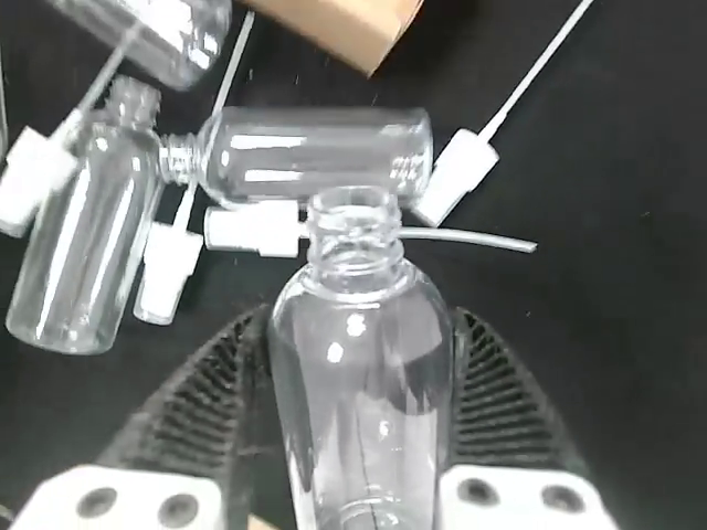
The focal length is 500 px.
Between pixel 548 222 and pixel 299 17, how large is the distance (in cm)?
15.3

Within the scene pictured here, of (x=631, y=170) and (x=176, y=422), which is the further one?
(x=631, y=170)

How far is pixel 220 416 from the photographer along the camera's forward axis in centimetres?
9.7

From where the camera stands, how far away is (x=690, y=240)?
261 mm

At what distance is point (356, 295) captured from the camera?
0.113 meters

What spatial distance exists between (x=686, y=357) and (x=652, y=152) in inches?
4.32

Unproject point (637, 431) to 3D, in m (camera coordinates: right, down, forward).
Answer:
(0.155, 0.092, 0.268)

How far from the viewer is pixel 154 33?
0.670 feet

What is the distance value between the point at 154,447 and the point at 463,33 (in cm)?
22.5

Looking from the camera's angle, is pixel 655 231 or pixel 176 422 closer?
pixel 176 422

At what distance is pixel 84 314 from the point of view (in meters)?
0.211

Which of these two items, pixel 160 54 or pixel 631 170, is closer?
pixel 160 54

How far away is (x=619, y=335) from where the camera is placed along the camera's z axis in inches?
10.33

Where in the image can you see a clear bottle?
(360, 375)

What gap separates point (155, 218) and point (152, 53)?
7.3cm

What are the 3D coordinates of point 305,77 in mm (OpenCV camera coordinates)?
(-20, -85, 236)

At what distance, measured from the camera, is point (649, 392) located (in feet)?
0.875

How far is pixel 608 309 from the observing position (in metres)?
0.261
